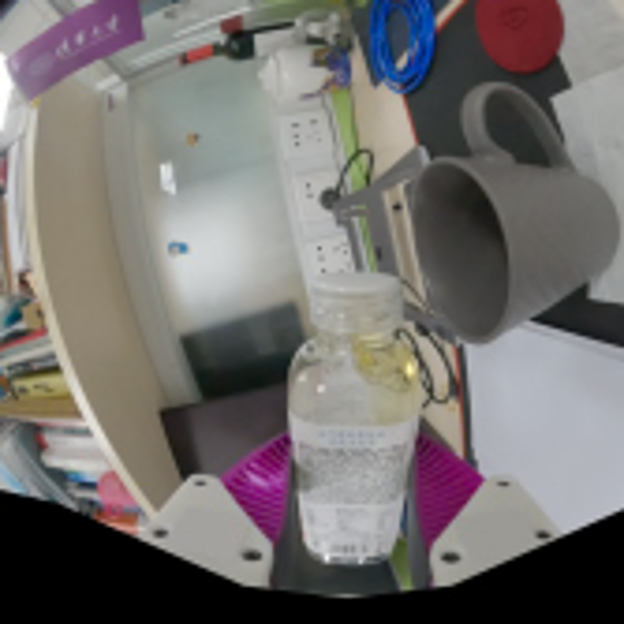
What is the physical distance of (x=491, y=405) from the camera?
0.976 ft

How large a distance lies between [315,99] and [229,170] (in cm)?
19.5

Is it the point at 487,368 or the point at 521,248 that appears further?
the point at 487,368

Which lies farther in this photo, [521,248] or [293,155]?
[293,155]

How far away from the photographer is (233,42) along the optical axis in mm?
390

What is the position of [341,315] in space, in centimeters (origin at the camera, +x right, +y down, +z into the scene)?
(0.9, 0.1, 10.3)

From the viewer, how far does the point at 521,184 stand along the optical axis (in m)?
0.097

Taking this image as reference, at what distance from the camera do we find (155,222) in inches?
20.80

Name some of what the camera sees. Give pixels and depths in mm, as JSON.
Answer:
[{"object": "bottle", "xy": [356, 446], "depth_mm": 105}, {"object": "grey cup", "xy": [517, 229], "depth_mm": 91}]

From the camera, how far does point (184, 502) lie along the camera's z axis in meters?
0.082

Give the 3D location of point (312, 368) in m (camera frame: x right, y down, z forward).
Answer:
(0.000, 0.019, 0.110)

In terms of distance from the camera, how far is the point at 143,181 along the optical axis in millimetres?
508

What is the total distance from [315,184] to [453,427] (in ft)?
1.457

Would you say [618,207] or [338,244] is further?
[338,244]

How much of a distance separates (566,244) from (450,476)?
99 millimetres

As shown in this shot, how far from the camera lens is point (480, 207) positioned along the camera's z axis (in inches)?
6.21

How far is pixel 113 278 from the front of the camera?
48.3 cm

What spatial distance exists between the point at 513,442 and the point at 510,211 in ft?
0.903
